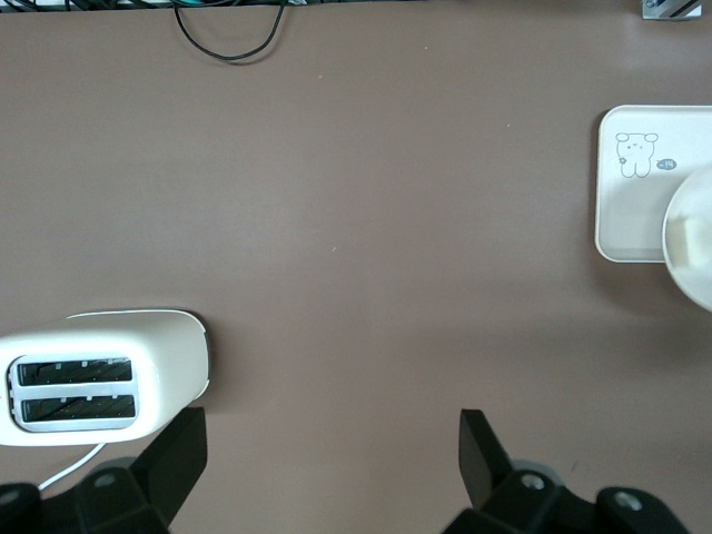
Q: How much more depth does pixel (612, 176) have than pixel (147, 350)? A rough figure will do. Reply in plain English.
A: Measured from the camera, pixel (612, 176) sits behind pixel (147, 350) by 131 mm.
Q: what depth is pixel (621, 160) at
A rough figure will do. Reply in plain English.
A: Measured from the camera, pixel (621, 160) is 609 mm away.
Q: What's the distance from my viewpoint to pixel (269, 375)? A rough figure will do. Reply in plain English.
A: The image puts pixel (269, 375) at a depth of 631 mm.
